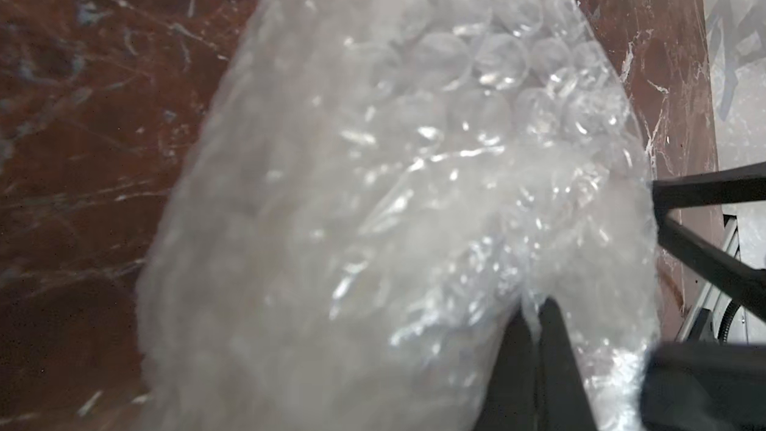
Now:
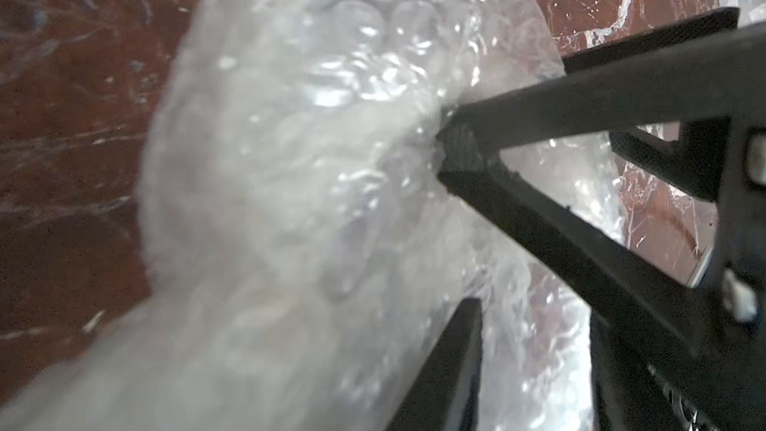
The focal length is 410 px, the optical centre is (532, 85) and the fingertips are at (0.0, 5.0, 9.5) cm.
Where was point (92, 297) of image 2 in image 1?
[91, 375]
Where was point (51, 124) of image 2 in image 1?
[73, 179]
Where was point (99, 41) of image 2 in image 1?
[134, 89]
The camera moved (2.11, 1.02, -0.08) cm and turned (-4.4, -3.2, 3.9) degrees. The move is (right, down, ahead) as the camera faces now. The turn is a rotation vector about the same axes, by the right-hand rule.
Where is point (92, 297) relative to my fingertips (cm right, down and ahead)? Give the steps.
Match in image 1: (91, 375)
Lens distortion: small
Without the rotation = (91, 375) rotated by (4.4, 3.2, -3.9) degrees = (175, 342)
Disparity in x = 175 - 92 = 83 px
Pixels from centre = 175 - 532 = -357 px
Depth = (focal length * move right - pixels from centre * move ahead) / disparity = (410 * 2.11 - (-357) * (-0.08)) / 83 = (865.1 - 28.56) / 83 = 836.54 / 83 = 10.1 cm
Right of the camera ≈ -10.9 cm
Down from the camera ≈ 4.9 cm
Offset = (right, down, depth) - fingertips = (-10.9, 4.9, 10.1) - (0.0, 5.0, 9.5) = (-10.9, -0.1, 0.6) cm
Is that point where the fingertips would close? no
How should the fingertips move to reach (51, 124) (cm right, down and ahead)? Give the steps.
Match in image 1: (73, 179)
Lens distortion: small
Without the rotation = (73, 179) rotated by (4.4, 3.2, -3.9) degrees = (134, 170)
Disparity in x = 134 - 51 = 83 px
Pixels from centre = 134 - 532 = -398 px
Depth = (focal length * move right - pixels from centre * move ahead) / disparity = (410 * 2.11 - (-398) * (-0.08)) / 83 = (865.1 - 31.84) / 83 = 833.26 / 83 = 10.0 cm
Right of the camera = (x - centre x) * depth / focal length = (51 - 532) * 10.0 / 410 = -11.7 cm
Down from the camera = (y - centre y) * depth / focal length = (124 - 85) * 10.0 / 410 = 1.0 cm
Offset = (right, down, depth) - fingertips = (-11.7, 1.0, 10.0) - (0.0, 5.0, 9.5) = (-11.7, -4.0, 0.5) cm
Is that point where the fingertips would close? no
